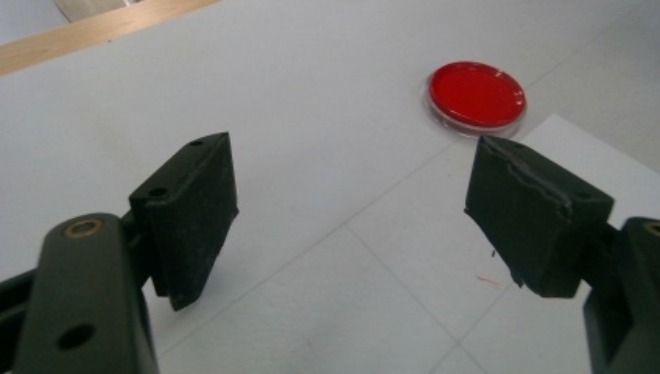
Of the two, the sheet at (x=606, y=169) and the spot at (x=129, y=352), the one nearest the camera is the spot at (x=129, y=352).
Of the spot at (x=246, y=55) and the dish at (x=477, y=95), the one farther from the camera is the spot at (x=246, y=55).
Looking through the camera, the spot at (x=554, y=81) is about 302 millimeters away.
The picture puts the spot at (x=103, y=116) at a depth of 266 millimeters.
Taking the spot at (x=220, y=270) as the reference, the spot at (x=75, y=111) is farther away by 73 millimeters.
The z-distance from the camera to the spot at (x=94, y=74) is 294 millimeters.
